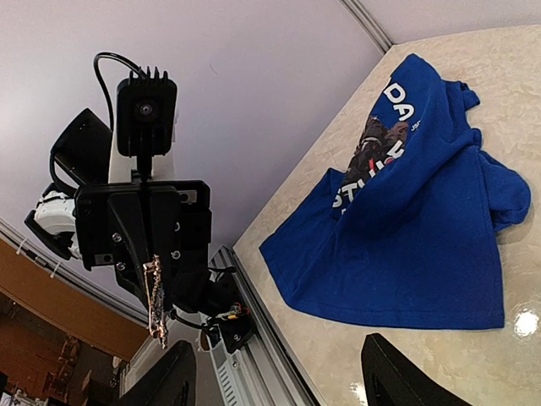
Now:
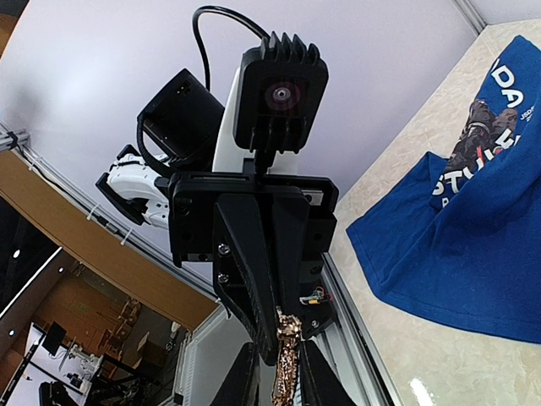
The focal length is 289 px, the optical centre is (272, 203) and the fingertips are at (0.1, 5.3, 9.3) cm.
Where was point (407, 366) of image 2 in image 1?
[323, 365]
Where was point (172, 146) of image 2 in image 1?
[80, 176]
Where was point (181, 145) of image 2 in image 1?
[87, 174]
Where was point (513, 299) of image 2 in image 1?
[412, 293]
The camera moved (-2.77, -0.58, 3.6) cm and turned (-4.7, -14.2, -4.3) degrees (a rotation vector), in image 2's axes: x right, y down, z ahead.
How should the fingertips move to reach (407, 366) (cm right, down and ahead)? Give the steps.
In image 1: (323, 365)
Lens distortion: too large to triangulate
Estimated depth ≈ 26.2 cm
Right of the camera ≈ 15.1 cm
Down from the camera ≈ 18.2 cm
From the fingertips = (right, down, depth) − fingertips = (15.1, 18.2, 26.2) − (0.1, 5.3, 9.3) = (15.0, 12.9, 16.9) cm
Between the fingers? no
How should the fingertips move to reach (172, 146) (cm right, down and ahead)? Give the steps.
In image 1: (80, 176)
Lens distortion: too large to triangulate
Estimated depth ≈ 20.7 cm
Right of the camera ≈ -7.6 cm
Down from the camera ≈ -4.3 cm
From the fingertips = (right, down, depth) − fingertips = (-7.6, -4.3, 20.7) − (0.1, 5.3, 9.3) = (-7.7, -9.6, 11.4) cm
Between the fingers? no
